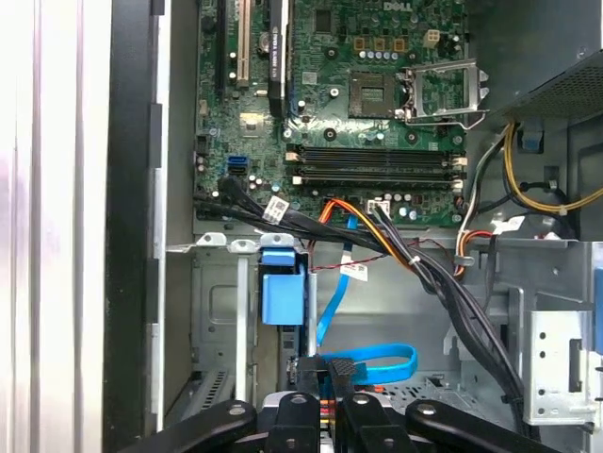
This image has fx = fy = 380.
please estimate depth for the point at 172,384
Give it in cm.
about 26.6 cm
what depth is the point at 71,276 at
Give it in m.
about 0.348 m
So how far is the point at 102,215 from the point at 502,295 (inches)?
about 15.1 in
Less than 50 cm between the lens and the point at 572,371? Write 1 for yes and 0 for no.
1
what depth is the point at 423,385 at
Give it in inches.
about 13.7 in
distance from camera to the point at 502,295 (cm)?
about 34.9 cm
